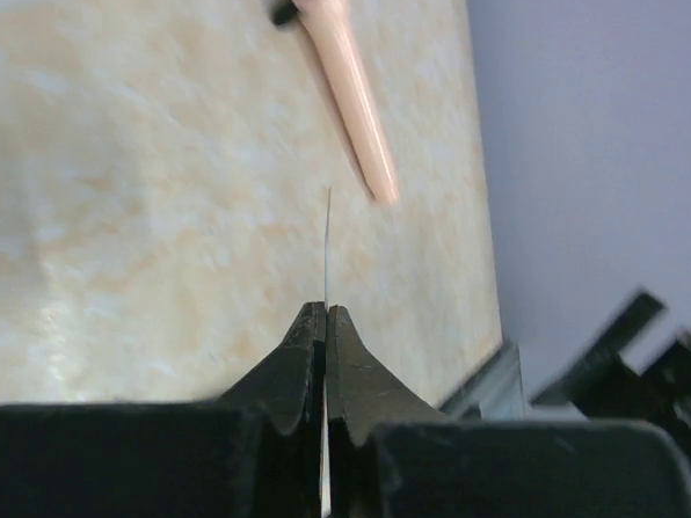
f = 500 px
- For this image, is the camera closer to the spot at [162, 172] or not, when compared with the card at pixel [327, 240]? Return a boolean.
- True
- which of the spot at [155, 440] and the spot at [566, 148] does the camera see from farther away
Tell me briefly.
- Farther: the spot at [566, 148]
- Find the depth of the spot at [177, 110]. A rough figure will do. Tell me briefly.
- It's 328 mm away.
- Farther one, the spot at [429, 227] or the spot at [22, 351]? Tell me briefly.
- The spot at [429, 227], by depth.
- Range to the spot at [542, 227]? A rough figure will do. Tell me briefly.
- Somewhere near 829 mm.
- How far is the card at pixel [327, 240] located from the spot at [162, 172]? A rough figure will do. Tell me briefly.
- Just about 178 mm.
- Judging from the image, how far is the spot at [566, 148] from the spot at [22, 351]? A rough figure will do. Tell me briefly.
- Close to 770 mm.
